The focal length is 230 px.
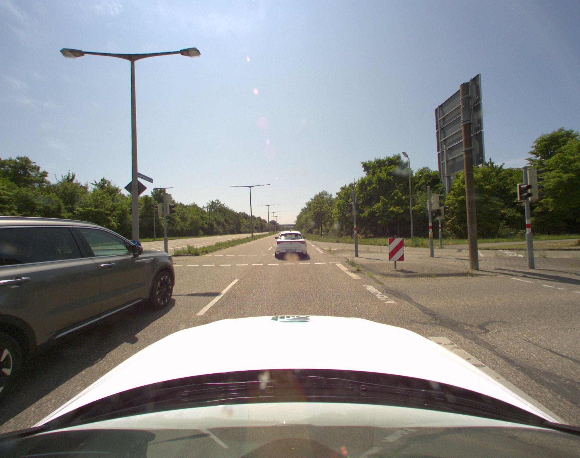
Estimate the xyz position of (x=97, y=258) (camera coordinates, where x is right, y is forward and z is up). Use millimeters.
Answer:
(-2660, 3205, -410)

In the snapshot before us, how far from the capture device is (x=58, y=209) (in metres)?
29.5

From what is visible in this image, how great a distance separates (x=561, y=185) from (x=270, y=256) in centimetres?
1948

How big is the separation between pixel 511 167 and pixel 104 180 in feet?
222

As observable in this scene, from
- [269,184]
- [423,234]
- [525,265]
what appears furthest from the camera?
[269,184]

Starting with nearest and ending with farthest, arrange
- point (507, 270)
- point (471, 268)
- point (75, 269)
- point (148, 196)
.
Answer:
point (75, 269), point (471, 268), point (507, 270), point (148, 196)

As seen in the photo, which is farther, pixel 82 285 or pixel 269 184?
pixel 269 184

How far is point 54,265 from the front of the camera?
263 centimetres

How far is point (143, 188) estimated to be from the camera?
9.94 metres

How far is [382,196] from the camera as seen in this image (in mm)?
28158

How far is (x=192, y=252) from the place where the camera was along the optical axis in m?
14.4

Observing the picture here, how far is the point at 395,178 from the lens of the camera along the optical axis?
32448mm

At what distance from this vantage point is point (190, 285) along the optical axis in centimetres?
649

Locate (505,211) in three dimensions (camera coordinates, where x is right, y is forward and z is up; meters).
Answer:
(23.43, 25.77, 1.88)

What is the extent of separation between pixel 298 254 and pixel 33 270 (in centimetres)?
979

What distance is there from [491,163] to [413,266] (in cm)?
3192

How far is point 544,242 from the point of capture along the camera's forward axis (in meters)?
17.1

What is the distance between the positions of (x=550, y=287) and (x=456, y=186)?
2312 cm

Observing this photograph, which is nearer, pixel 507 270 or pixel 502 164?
pixel 507 270

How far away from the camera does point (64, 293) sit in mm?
2630

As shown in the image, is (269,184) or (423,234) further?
(269,184)

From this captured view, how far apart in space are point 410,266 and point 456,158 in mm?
4669

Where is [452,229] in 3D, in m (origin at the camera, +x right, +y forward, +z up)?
(18.92, 27.53, -0.03)
